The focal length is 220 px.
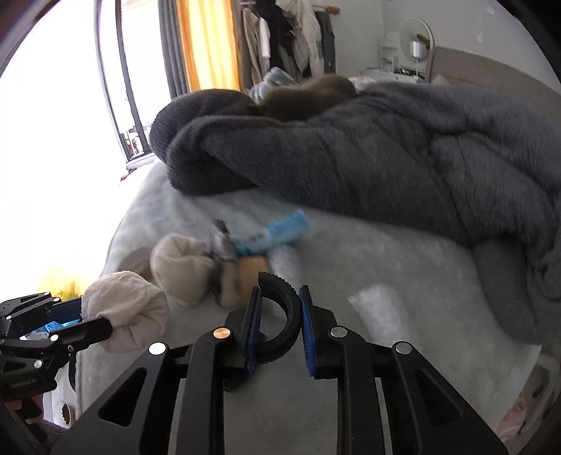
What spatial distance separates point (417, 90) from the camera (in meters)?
0.249

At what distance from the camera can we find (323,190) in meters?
0.264

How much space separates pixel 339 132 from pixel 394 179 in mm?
110

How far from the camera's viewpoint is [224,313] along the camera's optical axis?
17.6 cm

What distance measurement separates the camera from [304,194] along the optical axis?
27.7 cm

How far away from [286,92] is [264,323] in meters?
0.399

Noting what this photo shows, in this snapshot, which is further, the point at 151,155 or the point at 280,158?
the point at 151,155

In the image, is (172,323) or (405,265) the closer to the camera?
(172,323)

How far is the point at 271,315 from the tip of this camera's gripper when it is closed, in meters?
0.051

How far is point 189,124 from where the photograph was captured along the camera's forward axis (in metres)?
0.272

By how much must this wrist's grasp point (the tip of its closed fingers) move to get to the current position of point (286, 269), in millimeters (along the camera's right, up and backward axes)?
(4, 10, -40)

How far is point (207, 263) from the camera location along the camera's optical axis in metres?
0.186

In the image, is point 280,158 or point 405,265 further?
point 280,158

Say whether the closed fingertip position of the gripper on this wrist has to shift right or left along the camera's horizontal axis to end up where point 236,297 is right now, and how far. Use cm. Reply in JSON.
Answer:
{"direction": "left", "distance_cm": 3.7}

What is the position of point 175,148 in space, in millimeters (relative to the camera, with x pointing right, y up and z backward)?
(-161, 135, -284)

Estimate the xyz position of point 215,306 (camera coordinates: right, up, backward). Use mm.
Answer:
(-58, -63, -181)

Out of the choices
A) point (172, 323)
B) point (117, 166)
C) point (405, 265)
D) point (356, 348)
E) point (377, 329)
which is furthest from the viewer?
point (117, 166)

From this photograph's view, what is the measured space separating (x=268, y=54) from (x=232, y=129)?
1.518m

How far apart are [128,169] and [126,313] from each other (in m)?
2.354

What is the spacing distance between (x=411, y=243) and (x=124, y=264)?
34.3cm

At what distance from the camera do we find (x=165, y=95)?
1617 millimetres

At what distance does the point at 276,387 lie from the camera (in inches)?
4.92

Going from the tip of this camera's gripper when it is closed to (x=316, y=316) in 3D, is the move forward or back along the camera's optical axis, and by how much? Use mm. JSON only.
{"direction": "back", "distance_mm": 37}

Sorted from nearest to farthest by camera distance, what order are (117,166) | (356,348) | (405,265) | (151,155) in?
(356,348)
(405,265)
(117,166)
(151,155)

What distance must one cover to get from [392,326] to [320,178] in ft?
0.628

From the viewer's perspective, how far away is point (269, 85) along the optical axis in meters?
0.538

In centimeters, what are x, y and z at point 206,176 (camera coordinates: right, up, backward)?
(-11.8, 9.6, -32.4)
